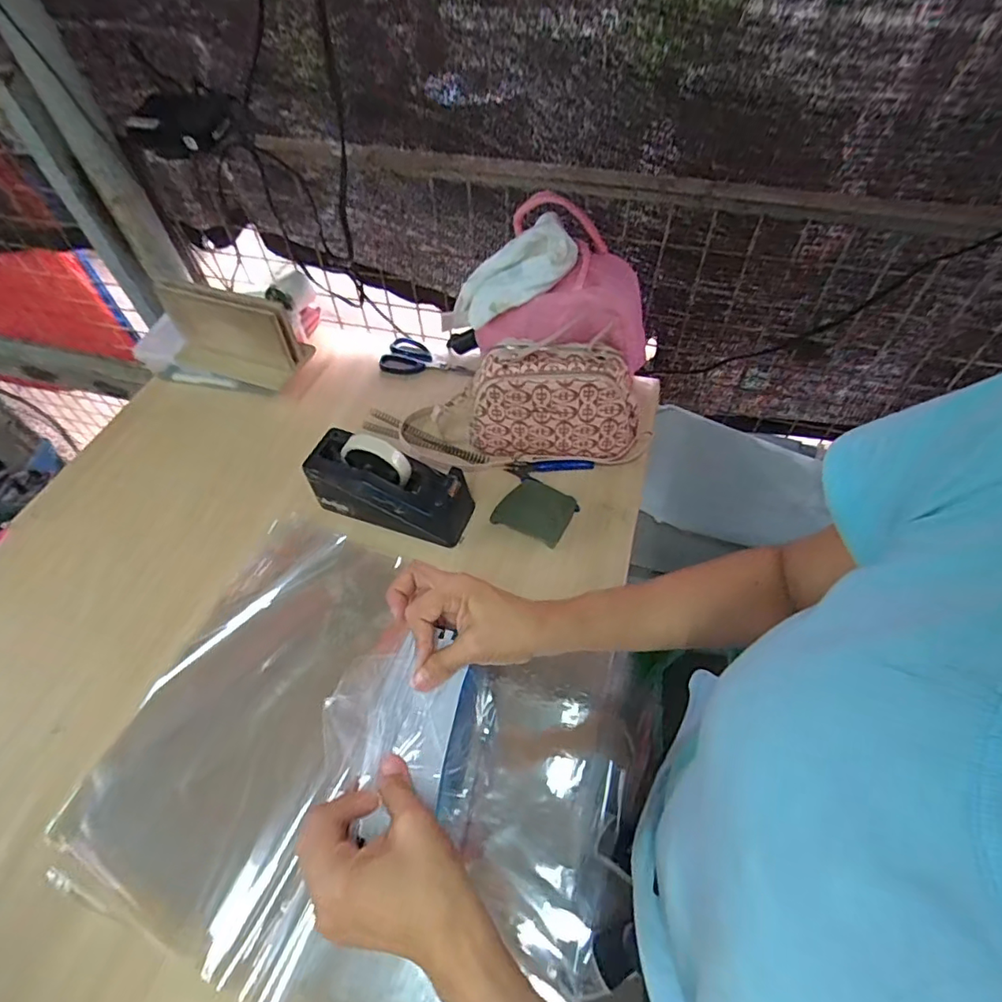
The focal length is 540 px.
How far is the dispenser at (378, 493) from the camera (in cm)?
68.8
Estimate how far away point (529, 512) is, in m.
0.685
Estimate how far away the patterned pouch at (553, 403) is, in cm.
73.5
